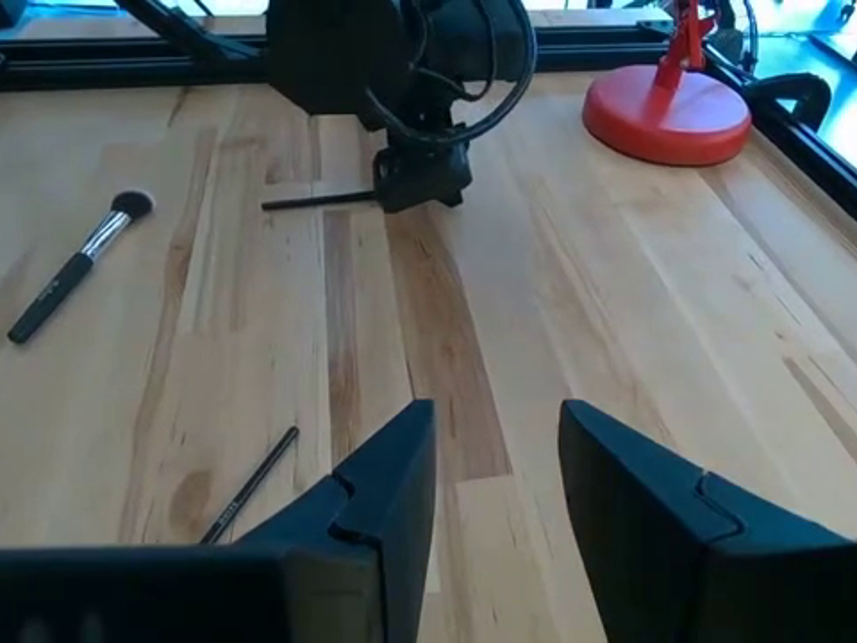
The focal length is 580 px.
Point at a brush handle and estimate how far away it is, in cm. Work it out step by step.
Location: (77, 267)
Opposite edges: (13, 342), (86, 256)
Span in pixels = √((86 - 13)² + (342 - 256)²) = 113 px
Real span ≈ 6.8 cm
Distance from the camera = focal length × real span / span in pixels = 580 × 6.8 / 113 = 34.9 cm
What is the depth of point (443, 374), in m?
0.329
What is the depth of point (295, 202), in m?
0.432
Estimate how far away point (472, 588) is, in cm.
24.9
